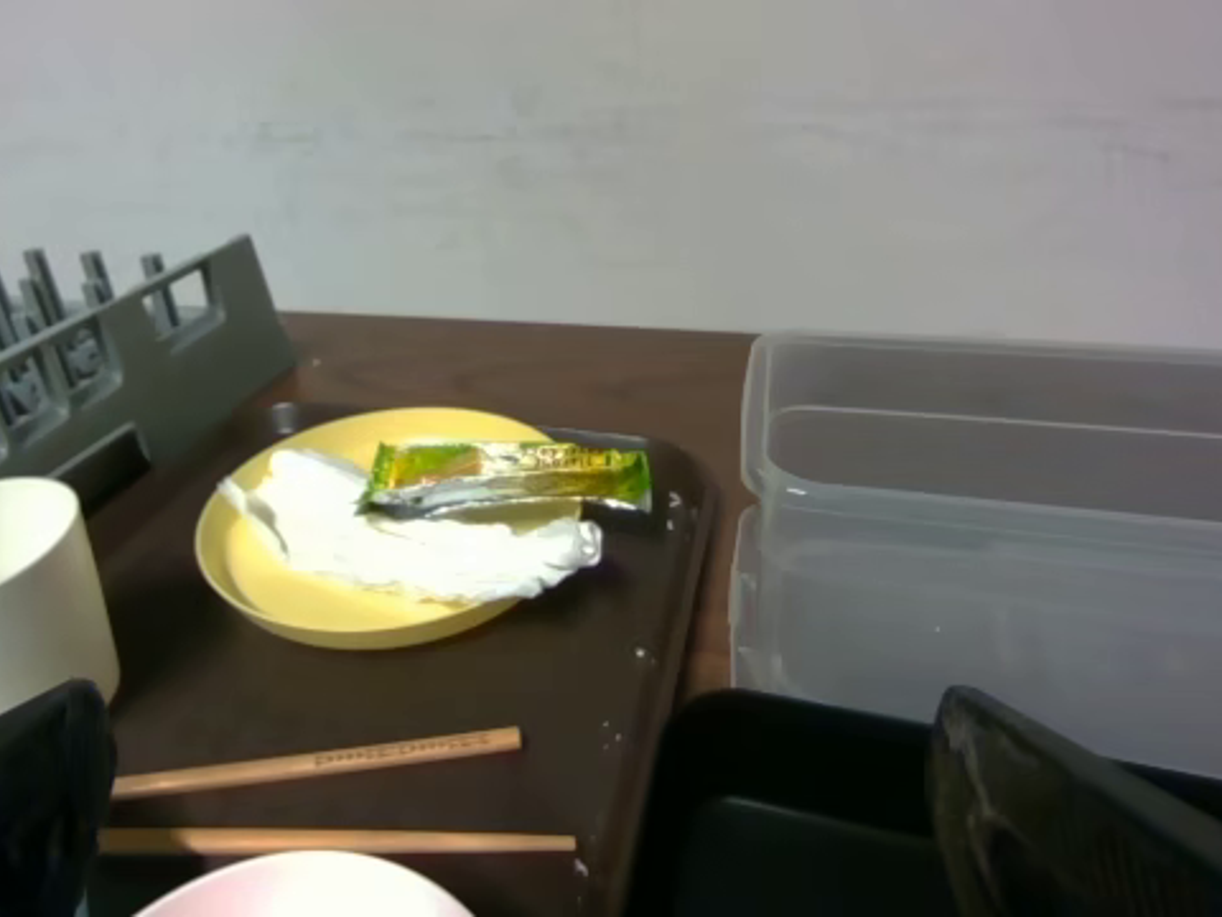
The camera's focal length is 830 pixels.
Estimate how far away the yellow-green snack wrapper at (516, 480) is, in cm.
39.1
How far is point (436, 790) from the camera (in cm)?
28.2
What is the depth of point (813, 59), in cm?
50.0
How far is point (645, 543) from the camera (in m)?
0.390
